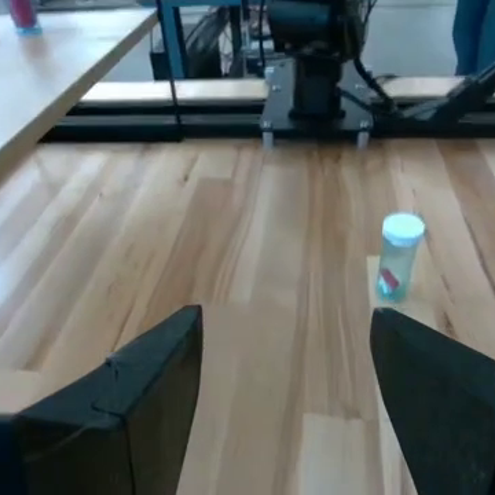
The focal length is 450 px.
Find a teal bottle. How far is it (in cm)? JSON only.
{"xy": [400, 253], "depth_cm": 29.5}
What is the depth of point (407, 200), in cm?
41.7
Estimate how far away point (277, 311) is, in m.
0.324
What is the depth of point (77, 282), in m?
0.361
